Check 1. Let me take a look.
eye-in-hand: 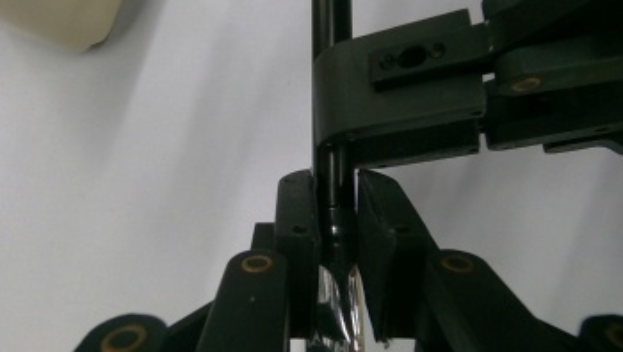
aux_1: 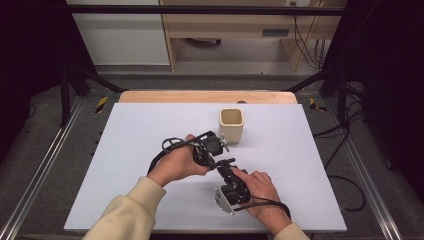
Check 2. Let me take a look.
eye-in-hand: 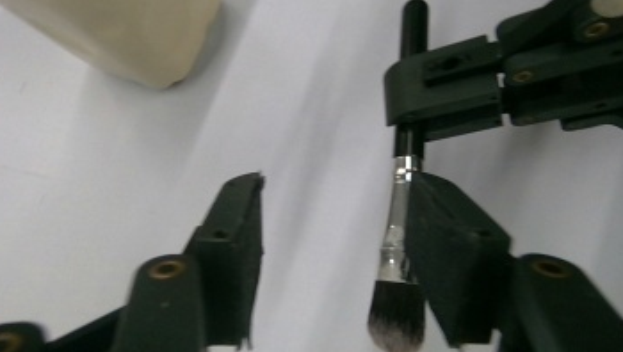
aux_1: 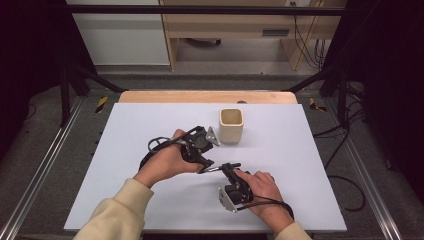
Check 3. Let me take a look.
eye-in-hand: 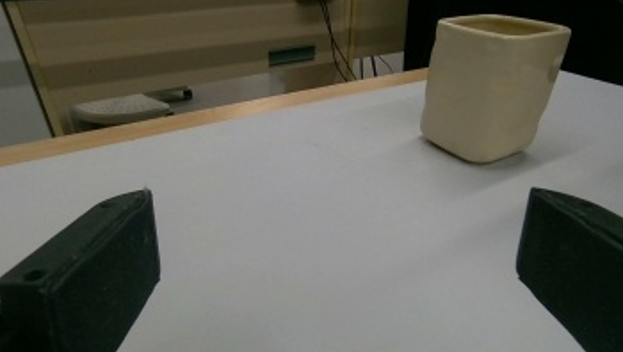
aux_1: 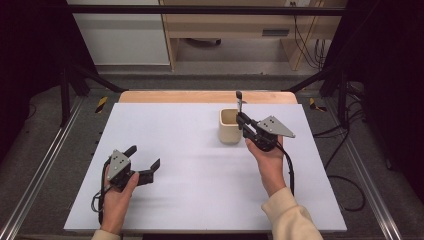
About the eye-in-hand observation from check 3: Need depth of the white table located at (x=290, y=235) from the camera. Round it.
Approx. 0.26 metres.
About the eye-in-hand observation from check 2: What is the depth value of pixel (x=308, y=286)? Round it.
Approx. 0.21 metres.
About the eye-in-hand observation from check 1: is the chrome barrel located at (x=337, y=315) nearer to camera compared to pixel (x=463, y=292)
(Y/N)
N.
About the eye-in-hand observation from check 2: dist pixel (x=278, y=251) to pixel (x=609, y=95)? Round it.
Approx. 0.16 metres.
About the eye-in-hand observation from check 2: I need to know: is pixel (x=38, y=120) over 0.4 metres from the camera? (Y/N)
N.
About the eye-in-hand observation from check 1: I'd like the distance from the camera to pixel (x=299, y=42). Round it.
Approx. 0.20 metres.
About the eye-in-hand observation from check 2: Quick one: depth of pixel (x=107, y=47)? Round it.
Approx. 0.18 metres.
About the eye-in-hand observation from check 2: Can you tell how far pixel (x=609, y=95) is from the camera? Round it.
Approx. 0.14 metres.
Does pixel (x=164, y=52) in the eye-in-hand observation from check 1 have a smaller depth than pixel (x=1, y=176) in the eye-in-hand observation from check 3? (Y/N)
Y.
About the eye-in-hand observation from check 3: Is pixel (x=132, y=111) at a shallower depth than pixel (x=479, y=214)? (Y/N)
N.
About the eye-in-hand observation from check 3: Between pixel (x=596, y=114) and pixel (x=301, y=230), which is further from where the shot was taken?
Pixel (x=596, y=114).
